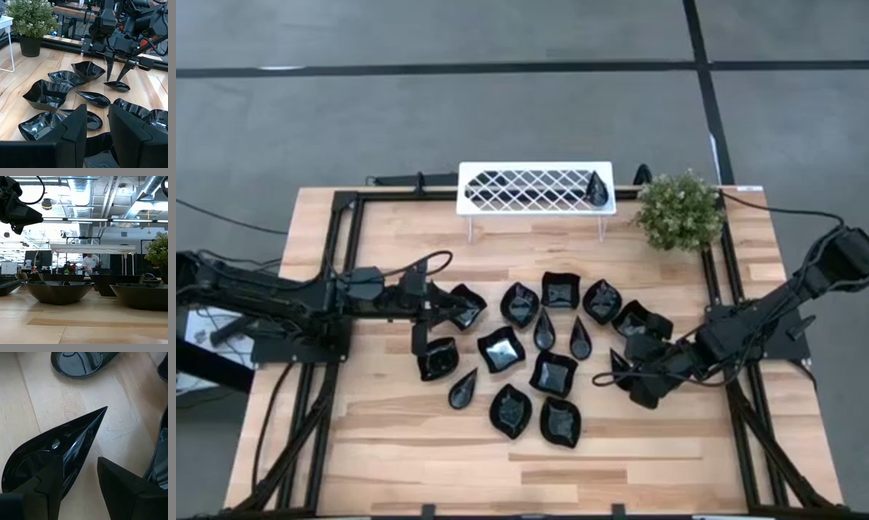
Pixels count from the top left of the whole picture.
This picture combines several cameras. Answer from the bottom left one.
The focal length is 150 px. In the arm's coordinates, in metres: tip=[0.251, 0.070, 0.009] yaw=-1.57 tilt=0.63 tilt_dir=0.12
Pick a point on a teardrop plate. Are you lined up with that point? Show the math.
Teardrop plate: at (73, 437)
Going straight down, the gripper lands at: (81, 462)
Error right in the image ≈ -0.005 m
Error up in the image ≈ 0.018 m
Image right, in the arm's axes = (cos(yaw), sin(yaw)) = (cos(-1.57), sin(-1.57)) = (0.001, -1.000)
Image up, in the arm's axes = (-sin(yaw), cos(yaw)) = (1.000, 0.001)
Move = error right × image right + error up × image up = -0.005 × (0.001, -1.000) + 0.018 × (1.000, 0.001) = (0.018, 0.005) m
Goal = tip + move = (0.251, 0.070) + (0.018, 0.005) = (0.269, 0.075) m
Length of the move = √(0.018² + 0.005²) = 0.019 m
Lined up (within 0.02 m)? 0.019 < 0.02, so yes
